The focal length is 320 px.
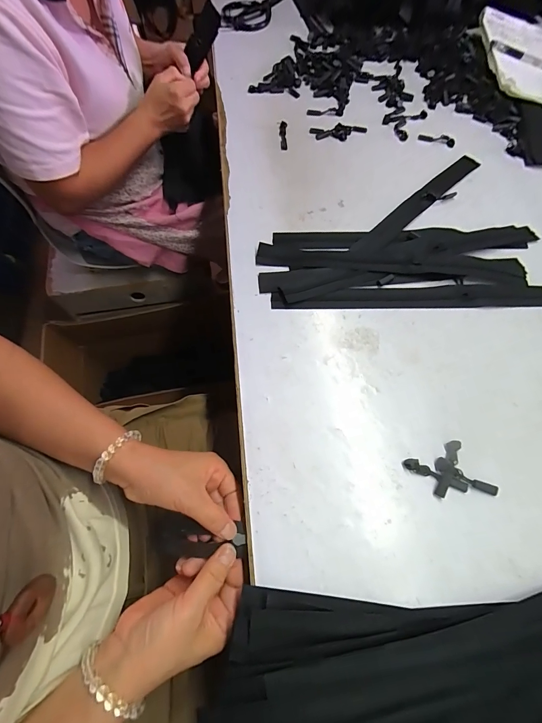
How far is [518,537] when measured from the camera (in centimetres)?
30.1

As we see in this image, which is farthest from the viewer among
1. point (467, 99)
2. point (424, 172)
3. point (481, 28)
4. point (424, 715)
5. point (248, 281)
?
point (481, 28)

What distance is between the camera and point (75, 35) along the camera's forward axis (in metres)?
0.446

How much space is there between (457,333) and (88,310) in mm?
825

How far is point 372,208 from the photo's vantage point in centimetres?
46.8

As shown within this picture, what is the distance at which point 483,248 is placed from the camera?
44.1cm

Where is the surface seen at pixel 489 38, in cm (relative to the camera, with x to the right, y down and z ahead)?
(40.2, -59.3, 60.6)

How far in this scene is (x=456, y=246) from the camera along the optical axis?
433 mm

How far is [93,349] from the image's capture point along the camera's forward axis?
911mm

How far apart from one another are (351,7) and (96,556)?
97.9 cm

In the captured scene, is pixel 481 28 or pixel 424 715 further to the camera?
pixel 481 28

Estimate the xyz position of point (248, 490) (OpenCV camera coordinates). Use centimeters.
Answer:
(-2.3, 12.8, 31.7)

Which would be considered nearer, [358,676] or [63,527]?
[358,676]

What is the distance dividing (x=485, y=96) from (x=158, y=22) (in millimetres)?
2079

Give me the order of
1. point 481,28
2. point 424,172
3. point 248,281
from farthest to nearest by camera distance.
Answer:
point 481,28
point 424,172
point 248,281

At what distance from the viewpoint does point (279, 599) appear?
27.3cm

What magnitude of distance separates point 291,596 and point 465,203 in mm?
560

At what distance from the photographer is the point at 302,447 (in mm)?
336

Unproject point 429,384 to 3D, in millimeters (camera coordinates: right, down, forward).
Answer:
(180, 27, 364)

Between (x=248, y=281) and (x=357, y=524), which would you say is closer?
(x=357, y=524)

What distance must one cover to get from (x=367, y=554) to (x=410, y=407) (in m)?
0.155

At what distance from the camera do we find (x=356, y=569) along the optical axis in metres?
0.288

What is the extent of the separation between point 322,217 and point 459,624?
482mm
